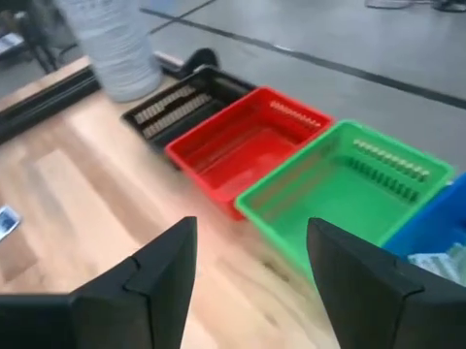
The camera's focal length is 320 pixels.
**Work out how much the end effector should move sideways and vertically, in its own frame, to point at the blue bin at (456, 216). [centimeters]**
19.1 cm right, then 7.3 cm down

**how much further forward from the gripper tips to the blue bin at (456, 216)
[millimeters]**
146 mm

